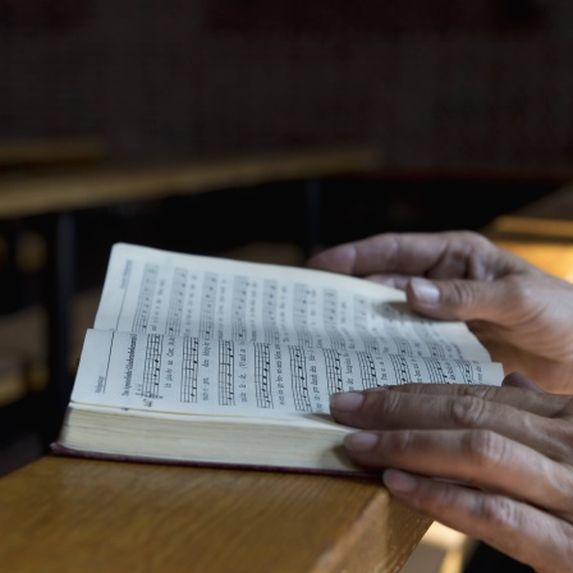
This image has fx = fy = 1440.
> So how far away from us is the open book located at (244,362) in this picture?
Looks like 22.2 inches.
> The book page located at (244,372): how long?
Estimated 6.4 inches.
